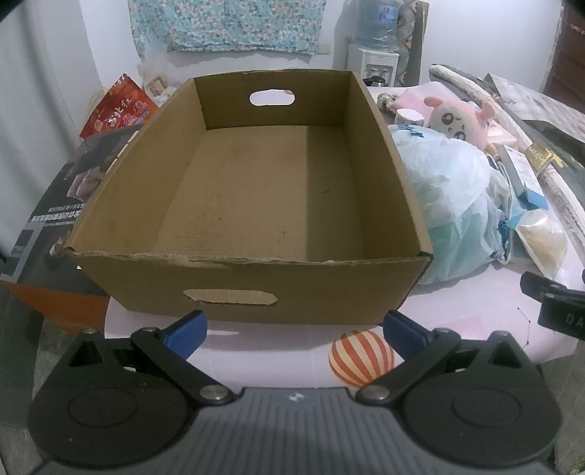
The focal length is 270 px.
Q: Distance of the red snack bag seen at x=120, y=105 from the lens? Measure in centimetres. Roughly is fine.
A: That's 105 cm.
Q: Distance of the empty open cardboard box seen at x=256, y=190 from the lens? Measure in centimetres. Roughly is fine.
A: That's 36 cm.
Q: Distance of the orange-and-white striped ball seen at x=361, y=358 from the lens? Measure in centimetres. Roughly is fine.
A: That's 24 cm.
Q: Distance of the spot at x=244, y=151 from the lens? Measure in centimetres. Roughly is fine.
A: That's 41 cm.
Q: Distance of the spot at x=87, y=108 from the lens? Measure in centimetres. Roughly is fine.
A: That's 97 cm.
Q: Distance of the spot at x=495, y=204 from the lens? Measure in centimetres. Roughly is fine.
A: That's 24 cm.
